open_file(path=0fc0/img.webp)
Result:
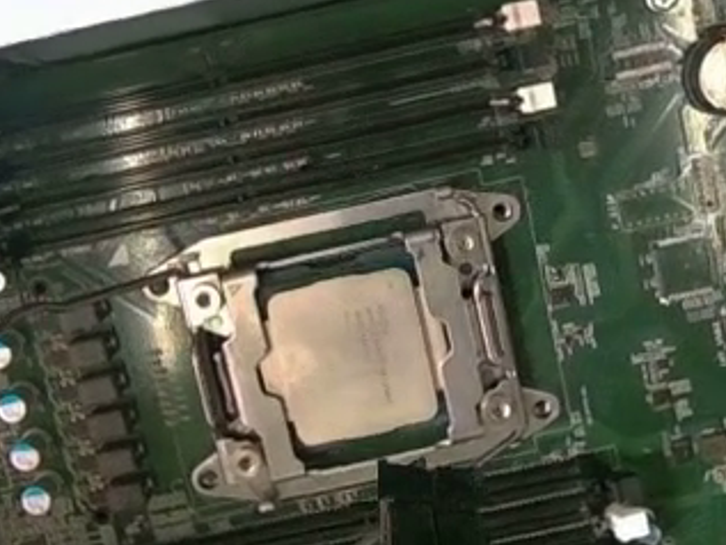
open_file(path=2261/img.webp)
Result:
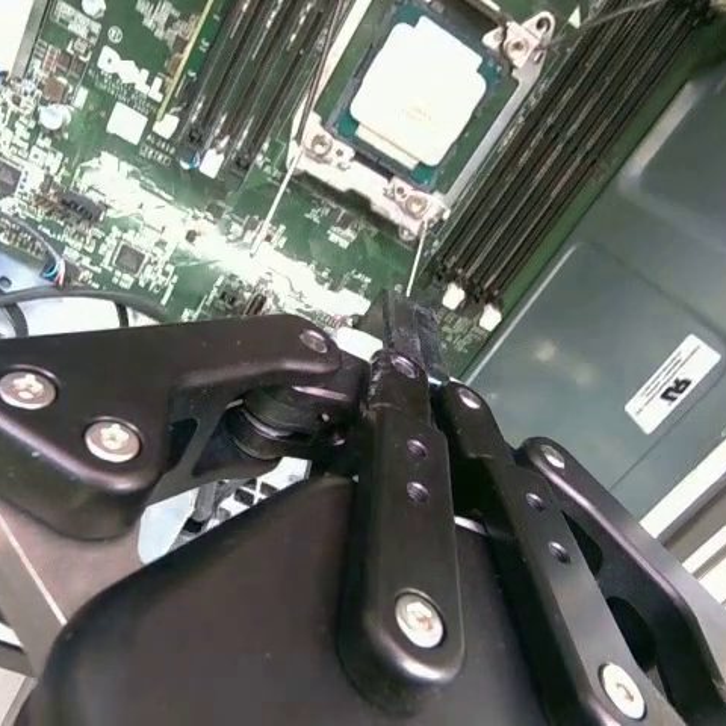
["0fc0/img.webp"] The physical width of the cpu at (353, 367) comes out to 44 millimeters.
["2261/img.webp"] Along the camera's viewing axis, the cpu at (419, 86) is 233 millimeters out.
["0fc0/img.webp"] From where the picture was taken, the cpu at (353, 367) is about 242 millimeters away.
